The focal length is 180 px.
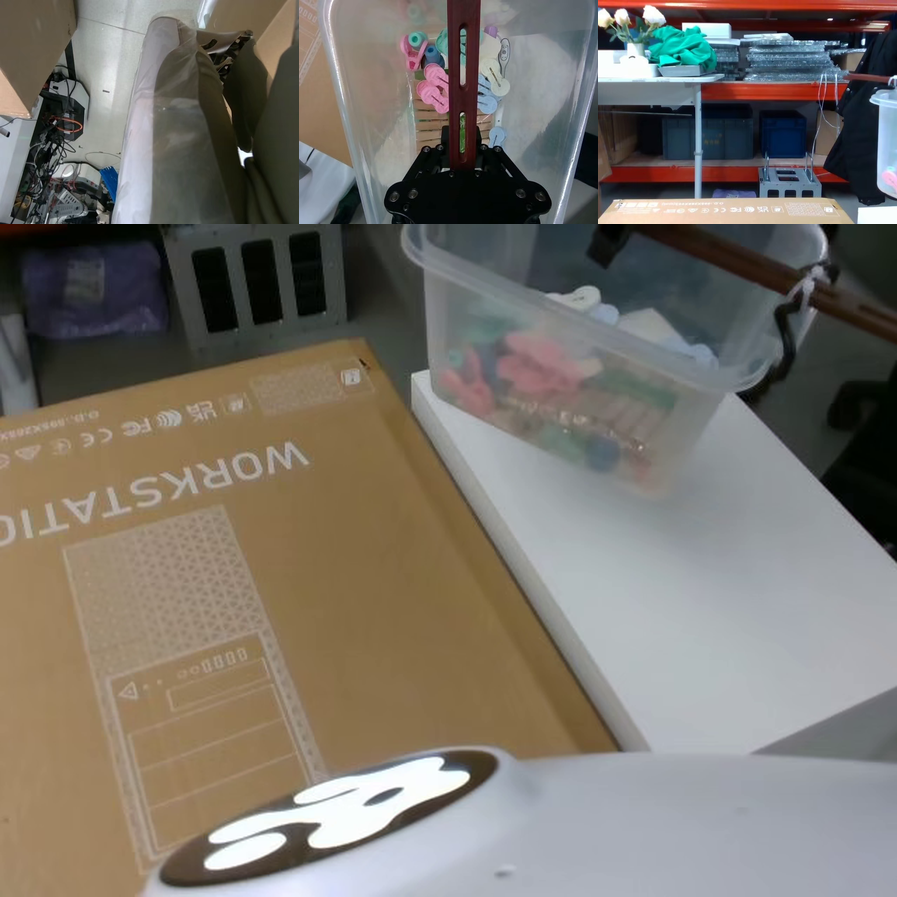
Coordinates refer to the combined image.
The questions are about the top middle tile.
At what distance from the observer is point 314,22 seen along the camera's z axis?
38.6cm

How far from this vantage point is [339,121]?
45.0cm

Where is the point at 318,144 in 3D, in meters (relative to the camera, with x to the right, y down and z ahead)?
(-0.330, 0.082, 0.463)

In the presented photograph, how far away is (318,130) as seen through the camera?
45.2cm

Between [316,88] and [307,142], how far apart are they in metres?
0.144

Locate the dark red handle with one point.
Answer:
[463,70]

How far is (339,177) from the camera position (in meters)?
0.751

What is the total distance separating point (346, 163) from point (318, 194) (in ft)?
1.009

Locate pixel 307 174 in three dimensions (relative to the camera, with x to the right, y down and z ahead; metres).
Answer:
(-0.380, 0.170, 0.493)

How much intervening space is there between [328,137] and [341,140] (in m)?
0.031

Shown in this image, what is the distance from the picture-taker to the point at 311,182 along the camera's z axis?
524mm

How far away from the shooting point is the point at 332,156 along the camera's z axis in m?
0.475

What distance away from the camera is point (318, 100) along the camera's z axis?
432mm

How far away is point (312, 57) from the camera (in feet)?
1.326
